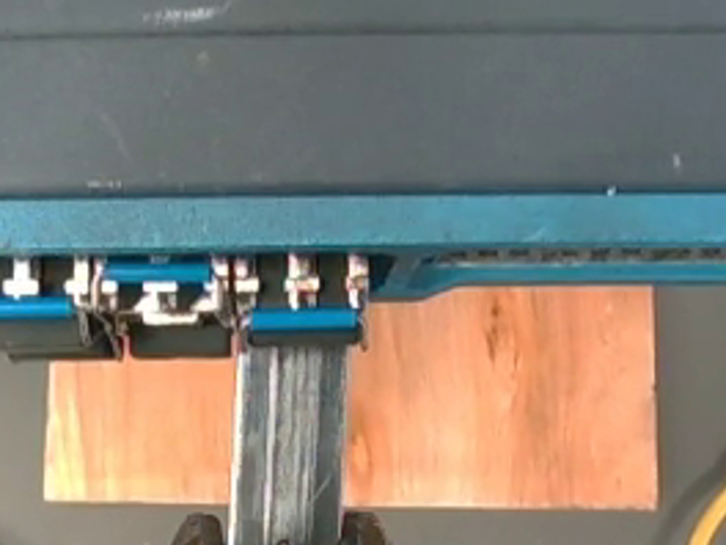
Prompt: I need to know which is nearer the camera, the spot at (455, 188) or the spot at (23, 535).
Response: The spot at (455, 188)

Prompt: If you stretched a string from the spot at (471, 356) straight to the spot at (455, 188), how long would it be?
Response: ~29.3 centimetres

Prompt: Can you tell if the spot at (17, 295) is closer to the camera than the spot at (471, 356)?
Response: Yes

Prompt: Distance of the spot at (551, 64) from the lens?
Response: ~10.8 centimetres

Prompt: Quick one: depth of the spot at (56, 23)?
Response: ~10.5 centimetres

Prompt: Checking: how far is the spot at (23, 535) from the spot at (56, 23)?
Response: ~31.9 centimetres

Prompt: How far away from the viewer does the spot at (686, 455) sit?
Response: ~39.6 centimetres

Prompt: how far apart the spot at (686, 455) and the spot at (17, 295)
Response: ~33.2 centimetres

